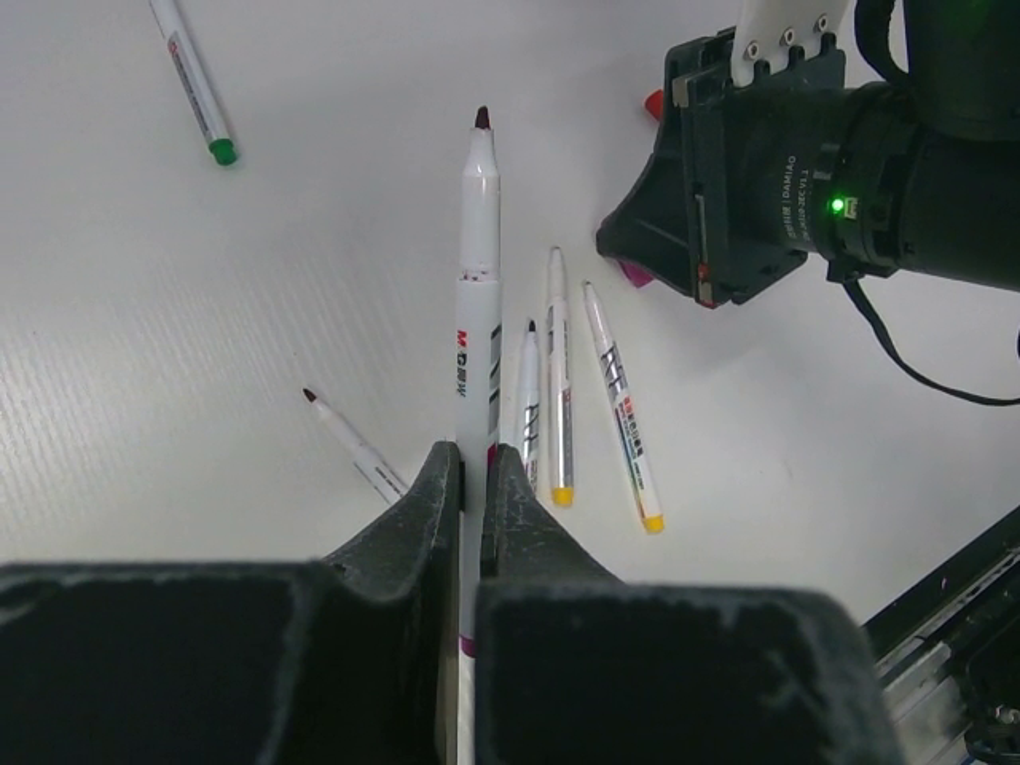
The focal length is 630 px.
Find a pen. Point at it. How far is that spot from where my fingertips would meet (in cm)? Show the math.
Where the fingertips would meet: at (513, 465), depth ≈ 14.9 cm
Pen: at (608, 351), depth ≈ 31.7 cm
Ahead = object depth − fingertip depth = 31.7 − 14.9 = 16.8 cm
Right of the fingertips ≈ 4.9 cm
Down from the fingertips ≈ -3.7 cm
Distance = √(ahead² + right² + down²) = √(16.8² + 4.9² + (-3.7)²) = 17.9 cm
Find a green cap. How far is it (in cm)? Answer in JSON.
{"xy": [220, 150], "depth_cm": 27.0}
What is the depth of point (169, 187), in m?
0.266
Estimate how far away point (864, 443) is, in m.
0.371
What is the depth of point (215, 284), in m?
0.265
